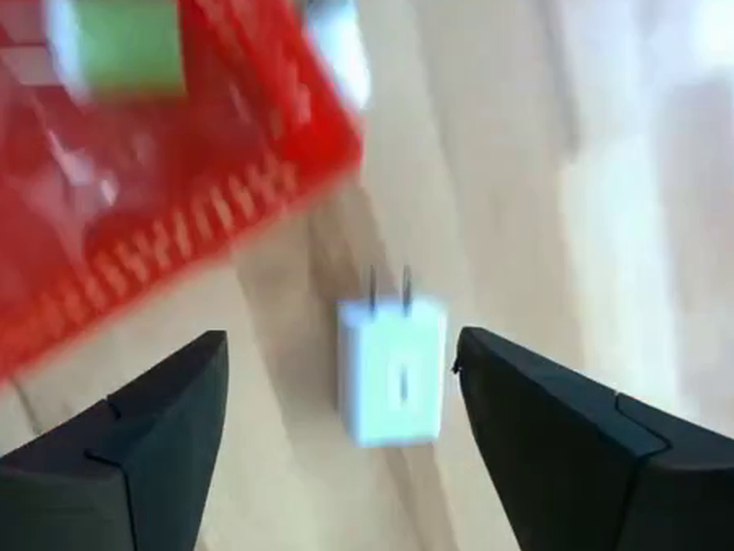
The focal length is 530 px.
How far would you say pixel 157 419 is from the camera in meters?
0.066

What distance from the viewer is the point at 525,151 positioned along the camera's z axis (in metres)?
0.227

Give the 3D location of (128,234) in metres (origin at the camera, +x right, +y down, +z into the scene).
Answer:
(-0.087, -0.015, 0.185)

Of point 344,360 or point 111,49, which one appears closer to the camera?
point 111,49

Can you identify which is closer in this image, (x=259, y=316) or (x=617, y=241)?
(x=259, y=316)

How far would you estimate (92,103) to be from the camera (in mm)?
175

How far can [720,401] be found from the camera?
27.8cm

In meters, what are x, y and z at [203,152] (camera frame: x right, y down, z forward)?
(-0.060, -0.044, 0.188)

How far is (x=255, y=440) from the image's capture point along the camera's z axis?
0.702 ft

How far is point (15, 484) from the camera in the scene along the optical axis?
36 mm

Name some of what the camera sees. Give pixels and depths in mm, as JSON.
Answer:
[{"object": "blurred white plug", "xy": [393, 370], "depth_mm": 202}]

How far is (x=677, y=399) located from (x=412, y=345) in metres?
0.151

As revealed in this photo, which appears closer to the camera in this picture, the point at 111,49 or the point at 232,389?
the point at 111,49

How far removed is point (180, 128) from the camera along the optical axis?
0.184 metres

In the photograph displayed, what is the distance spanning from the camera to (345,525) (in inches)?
9.17

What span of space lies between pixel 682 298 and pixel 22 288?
28.0 centimetres

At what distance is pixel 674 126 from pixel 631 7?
0.054m

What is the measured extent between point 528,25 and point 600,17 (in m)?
0.032
